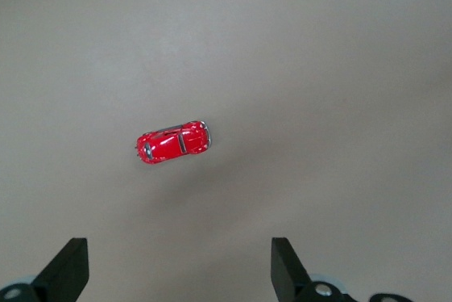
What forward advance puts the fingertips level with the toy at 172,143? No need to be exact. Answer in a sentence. In the pointing direction, the distance still to close between the jaws and the toy at 172,143 is 29 centimeters.
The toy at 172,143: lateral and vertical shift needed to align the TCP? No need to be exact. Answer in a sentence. Lining up the fingers on the toy at 172,143 means moving them 3 centimeters left and 1 centimeter up.
